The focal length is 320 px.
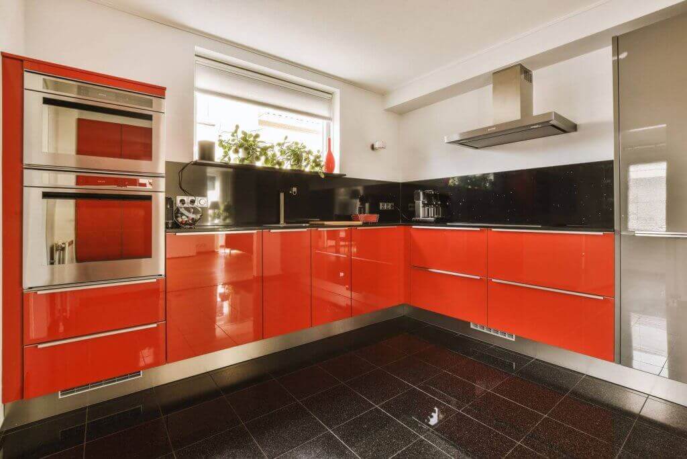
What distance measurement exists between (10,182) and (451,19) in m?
3.00

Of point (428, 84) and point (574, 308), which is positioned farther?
point (428, 84)

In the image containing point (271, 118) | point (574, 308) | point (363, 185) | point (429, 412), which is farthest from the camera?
point (363, 185)

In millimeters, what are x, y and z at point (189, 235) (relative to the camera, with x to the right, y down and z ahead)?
(-1019, 40, 2107)

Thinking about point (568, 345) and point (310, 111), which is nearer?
point (568, 345)

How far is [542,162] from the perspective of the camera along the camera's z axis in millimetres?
2852

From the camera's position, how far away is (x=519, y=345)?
8.96 ft

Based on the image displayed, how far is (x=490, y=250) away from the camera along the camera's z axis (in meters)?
2.72

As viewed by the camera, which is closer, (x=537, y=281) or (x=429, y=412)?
(x=429, y=412)

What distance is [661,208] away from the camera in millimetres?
1998

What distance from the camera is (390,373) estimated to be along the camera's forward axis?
2.34m

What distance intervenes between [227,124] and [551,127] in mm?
2763

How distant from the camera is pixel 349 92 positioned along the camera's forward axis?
362 centimetres

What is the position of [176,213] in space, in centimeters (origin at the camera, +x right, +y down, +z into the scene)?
(-128, -12, 243)

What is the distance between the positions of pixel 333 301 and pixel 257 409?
1.16m

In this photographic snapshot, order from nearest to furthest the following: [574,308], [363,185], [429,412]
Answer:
[429,412] < [574,308] < [363,185]

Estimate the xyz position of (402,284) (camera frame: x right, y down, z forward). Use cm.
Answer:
(63, 59, 343)

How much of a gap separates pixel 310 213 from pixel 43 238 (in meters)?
2.05

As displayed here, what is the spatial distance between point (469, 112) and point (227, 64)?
96.0 inches

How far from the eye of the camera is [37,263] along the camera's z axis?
66.7 inches

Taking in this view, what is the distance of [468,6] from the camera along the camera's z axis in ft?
7.52

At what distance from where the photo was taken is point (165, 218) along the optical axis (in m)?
2.16

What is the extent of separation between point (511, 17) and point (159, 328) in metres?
3.35
